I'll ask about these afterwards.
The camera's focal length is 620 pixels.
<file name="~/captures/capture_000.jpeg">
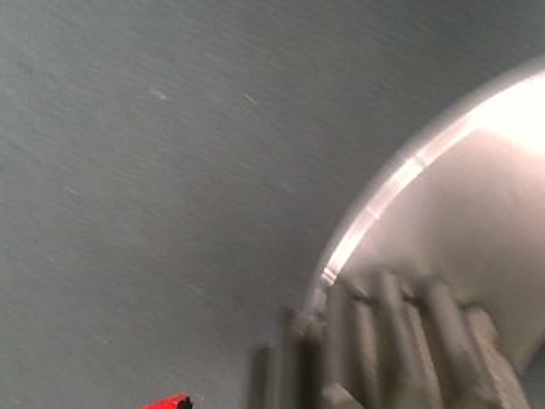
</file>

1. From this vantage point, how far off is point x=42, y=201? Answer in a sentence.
It's roughly 0.116 m from the lens.
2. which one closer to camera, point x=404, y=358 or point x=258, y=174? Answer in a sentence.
Point x=404, y=358 is nearer.
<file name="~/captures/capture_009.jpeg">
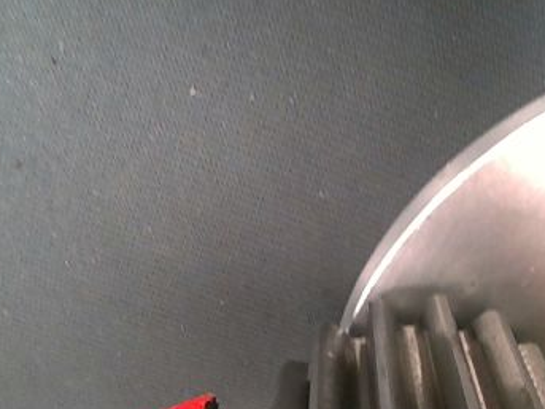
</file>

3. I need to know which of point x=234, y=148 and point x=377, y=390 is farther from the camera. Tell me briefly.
Point x=234, y=148, I'd say.
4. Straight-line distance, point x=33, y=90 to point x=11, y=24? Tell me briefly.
Just about 0.009 m.
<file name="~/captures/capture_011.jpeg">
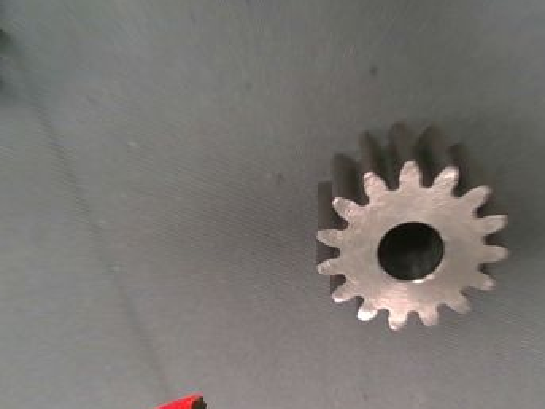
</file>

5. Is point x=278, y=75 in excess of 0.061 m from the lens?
yep
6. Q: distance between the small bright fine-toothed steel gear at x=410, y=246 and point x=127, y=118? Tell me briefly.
About 0.075 m apart.
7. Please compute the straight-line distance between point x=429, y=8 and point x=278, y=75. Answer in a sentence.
My estimate is 0.037 m.
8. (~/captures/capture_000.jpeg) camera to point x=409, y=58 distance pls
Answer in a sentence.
It's roughly 0.103 m from the lens.
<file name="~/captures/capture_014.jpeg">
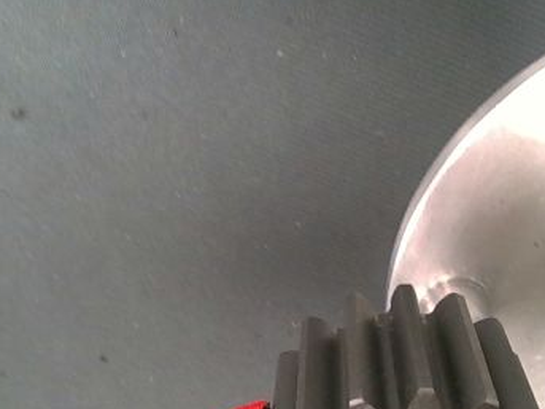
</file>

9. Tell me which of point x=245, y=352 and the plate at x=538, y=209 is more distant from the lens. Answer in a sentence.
Point x=245, y=352 is farther.
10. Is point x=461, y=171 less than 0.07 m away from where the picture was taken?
nope
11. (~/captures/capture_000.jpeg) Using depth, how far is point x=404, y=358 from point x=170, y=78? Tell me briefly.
Close to 0.058 m.
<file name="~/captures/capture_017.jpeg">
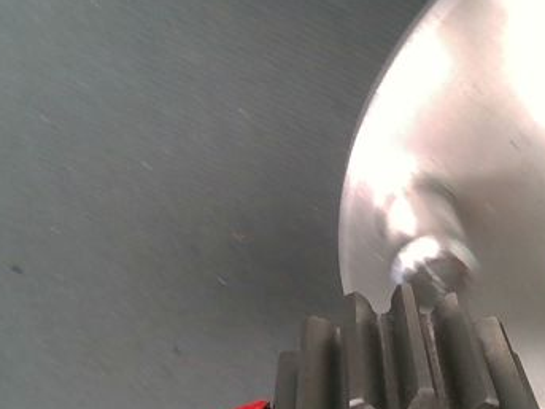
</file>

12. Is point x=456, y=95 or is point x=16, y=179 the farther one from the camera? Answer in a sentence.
It's point x=16, y=179.
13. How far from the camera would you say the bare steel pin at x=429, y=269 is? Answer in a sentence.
It's 0.121 m away.
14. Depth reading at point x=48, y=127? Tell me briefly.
0.134 m.
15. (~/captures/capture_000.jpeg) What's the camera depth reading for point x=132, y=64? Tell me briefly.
Roughly 0.106 m from the viewpoint.
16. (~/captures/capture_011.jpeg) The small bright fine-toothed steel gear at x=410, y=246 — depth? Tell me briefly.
Somewhere near 0.146 m.
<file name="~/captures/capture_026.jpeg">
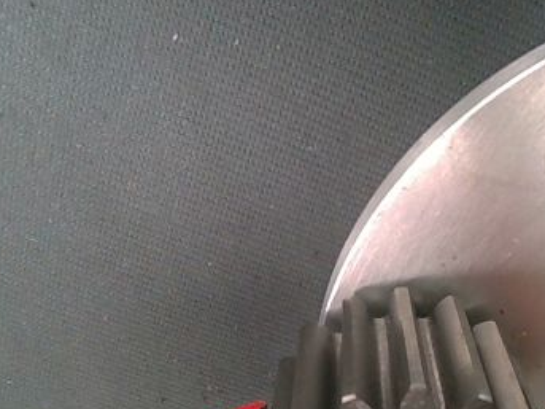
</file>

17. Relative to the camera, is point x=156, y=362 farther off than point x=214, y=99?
yep
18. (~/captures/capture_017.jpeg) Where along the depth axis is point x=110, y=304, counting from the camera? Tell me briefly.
Roughly 0.151 m from the viewpoint.
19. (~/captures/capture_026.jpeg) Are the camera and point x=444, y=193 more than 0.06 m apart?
yep
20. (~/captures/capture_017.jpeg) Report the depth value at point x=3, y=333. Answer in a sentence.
The depth is 0.157 m.
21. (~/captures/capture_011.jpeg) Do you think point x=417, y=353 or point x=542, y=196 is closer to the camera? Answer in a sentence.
It's point x=542, y=196.
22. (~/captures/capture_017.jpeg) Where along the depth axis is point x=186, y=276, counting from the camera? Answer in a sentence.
I'd estimate 0.146 m.
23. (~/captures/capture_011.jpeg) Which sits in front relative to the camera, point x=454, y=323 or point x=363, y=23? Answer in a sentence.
I'd say point x=363, y=23.
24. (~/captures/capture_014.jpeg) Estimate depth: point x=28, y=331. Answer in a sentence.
It's about 0.164 m away.
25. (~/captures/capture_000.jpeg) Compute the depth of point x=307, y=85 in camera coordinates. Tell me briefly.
0.106 m or so.
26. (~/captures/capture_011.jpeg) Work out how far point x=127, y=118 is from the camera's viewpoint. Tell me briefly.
Roughly 0.158 m.
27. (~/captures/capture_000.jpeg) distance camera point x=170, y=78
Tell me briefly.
About 0.106 m from the camera.
